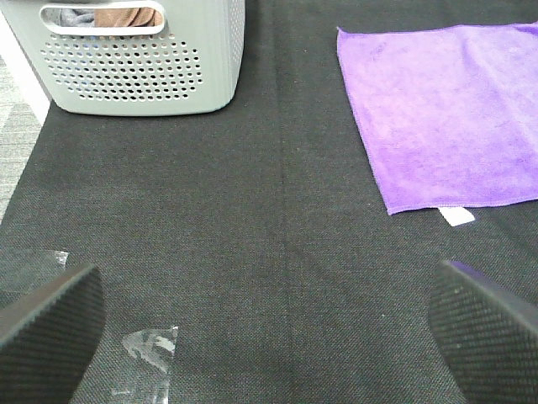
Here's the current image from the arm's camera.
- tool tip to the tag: 0.306 m
